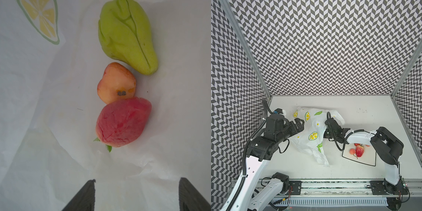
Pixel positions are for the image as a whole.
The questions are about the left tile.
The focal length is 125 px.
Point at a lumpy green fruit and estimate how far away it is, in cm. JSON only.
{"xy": [126, 36], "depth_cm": 14.3}
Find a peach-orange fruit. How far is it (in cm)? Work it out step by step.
Position in the image: (116, 82)
Opposite edges: (97, 87), (134, 76)
Span in pixels = sqrt((134 - 97)**2 + (87 - 76)**2) = 39 px
Real span ~ 4.9 cm
Depth = focal length * real span / span in pixels = 125 * 4.9 / 39 = 15.7 cm
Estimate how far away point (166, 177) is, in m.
0.135
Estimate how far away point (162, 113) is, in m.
0.145
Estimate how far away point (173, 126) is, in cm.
13.6
